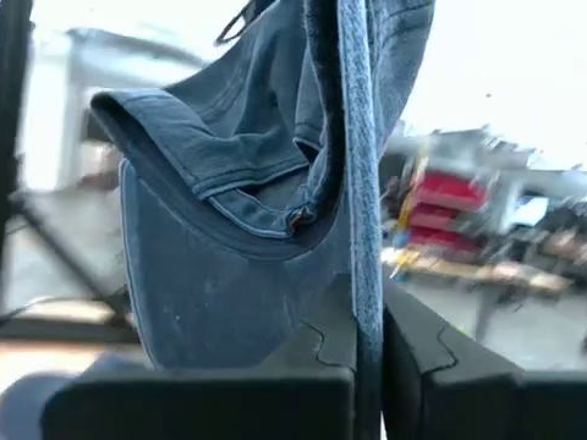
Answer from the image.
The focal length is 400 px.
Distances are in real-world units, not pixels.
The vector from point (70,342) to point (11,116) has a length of 36.8 centimeters.
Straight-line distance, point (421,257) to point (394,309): 281.4 centimeters.
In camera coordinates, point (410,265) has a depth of 261.5 centimeters.
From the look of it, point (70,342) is 68.2 centimeters from the camera.
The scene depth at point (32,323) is 69.8 centimeters.
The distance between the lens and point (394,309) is 7.9 centimeters.
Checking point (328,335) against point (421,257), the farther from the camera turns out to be point (421,257).
